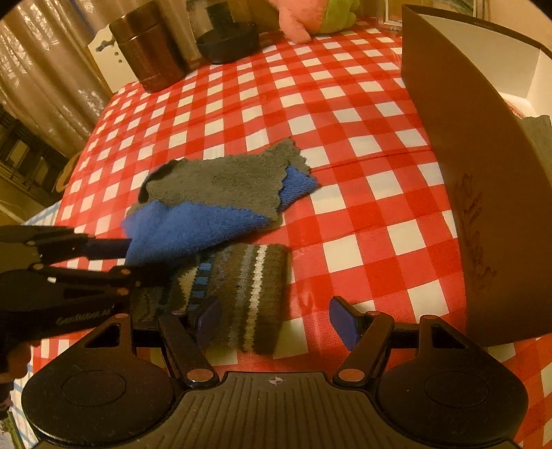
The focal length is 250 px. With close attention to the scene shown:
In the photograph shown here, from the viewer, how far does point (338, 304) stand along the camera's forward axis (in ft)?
0.396

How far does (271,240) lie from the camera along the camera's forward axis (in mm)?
216

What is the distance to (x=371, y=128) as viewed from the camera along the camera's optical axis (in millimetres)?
246

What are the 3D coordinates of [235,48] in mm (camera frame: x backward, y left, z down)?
(-381, 73, -353)

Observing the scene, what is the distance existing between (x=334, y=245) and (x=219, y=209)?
99mm

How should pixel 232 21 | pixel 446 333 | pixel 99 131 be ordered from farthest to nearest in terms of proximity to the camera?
pixel 99 131, pixel 232 21, pixel 446 333

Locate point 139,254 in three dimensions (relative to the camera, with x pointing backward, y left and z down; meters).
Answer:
(-0.193, 0.111, 0.013)

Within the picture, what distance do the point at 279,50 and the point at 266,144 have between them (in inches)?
10.63

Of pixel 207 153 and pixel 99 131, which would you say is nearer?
pixel 207 153

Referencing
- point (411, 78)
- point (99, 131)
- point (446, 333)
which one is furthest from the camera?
point (99, 131)

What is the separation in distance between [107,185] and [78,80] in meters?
1.500

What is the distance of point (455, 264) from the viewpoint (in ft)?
0.542

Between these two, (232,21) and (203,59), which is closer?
(232,21)

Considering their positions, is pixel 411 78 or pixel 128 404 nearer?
pixel 128 404

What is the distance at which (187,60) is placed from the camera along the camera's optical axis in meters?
0.429

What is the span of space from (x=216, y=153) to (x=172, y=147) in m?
0.078

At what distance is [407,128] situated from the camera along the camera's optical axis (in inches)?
9.24

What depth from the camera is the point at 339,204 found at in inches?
8.44

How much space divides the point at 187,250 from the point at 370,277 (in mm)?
141

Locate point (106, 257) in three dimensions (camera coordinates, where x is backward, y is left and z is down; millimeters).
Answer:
(-189, 144, 16)

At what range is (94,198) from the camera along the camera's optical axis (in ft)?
1.029

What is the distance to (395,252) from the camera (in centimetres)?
18.3

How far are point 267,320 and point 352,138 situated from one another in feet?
0.639
